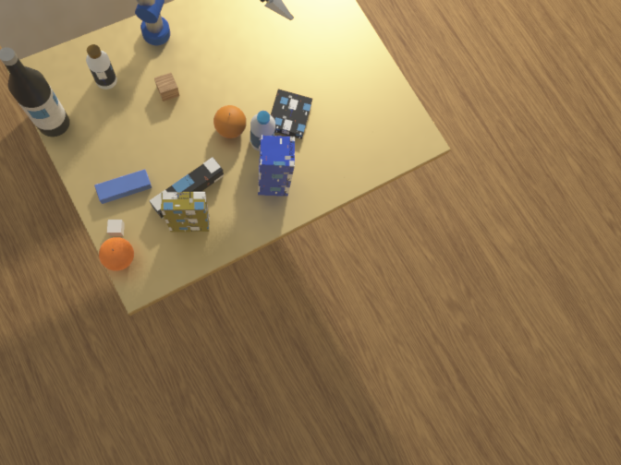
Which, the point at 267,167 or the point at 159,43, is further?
the point at 159,43

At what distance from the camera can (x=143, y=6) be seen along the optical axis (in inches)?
55.50

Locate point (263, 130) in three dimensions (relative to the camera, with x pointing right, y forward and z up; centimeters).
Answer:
(-10.9, 139.7, 23.9)

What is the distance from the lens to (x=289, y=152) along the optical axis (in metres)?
1.288

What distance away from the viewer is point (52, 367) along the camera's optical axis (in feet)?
6.265

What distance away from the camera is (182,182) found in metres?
1.407

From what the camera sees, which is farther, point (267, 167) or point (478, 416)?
point (478, 416)

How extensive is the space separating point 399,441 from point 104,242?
118.5cm

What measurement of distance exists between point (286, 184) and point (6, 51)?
0.627 metres

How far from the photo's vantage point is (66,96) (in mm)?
1481

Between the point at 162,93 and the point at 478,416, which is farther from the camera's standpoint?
the point at 478,416

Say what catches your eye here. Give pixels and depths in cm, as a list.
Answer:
- bottle [101, 67]: 140.7 cm
- box [185, 211]: 127.0 cm
- block [166, 87]: 146.8 cm

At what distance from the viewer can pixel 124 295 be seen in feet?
4.485

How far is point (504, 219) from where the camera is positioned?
7.273 feet

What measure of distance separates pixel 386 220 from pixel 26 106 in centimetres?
126.3

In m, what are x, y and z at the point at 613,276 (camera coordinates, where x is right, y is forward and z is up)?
(1.131, 2.203, -0.164)

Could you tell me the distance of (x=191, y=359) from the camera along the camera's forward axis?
1.962 meters

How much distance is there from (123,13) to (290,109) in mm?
766
